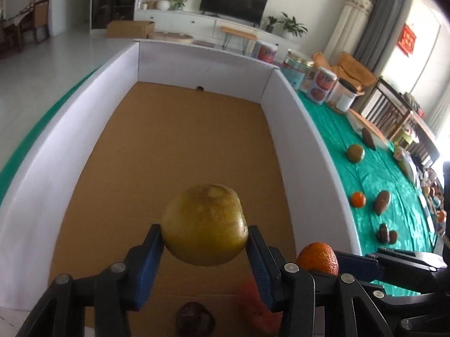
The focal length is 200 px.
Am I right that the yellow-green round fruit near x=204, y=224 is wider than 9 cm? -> no
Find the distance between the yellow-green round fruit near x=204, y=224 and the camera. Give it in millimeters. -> 92
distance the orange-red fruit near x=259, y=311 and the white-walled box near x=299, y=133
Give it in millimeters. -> 228
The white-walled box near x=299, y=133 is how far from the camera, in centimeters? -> 25
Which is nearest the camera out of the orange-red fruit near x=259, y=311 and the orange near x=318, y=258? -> orange
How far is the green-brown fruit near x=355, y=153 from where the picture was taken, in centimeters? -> 37
